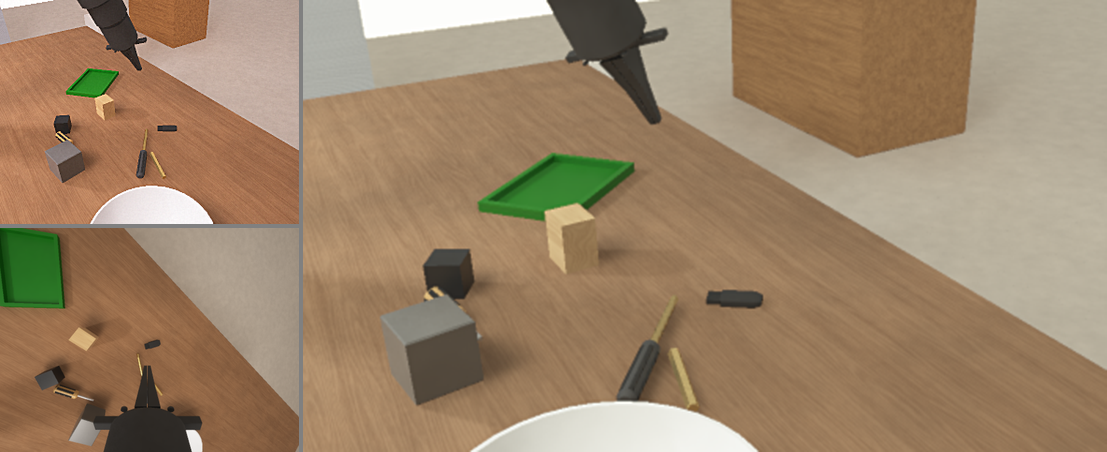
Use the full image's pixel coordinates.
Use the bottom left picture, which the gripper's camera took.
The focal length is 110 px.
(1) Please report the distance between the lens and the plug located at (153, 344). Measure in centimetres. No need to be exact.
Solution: 32 cm
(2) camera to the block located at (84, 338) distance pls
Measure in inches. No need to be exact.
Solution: 9 in
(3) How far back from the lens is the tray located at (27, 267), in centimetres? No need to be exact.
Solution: 22 cm
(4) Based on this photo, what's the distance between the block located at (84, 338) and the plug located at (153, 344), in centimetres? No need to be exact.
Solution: 17 cm
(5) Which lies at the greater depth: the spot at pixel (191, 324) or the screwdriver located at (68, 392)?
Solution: the spot at pixel (191, 324)
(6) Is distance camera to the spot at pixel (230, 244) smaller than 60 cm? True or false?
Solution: false
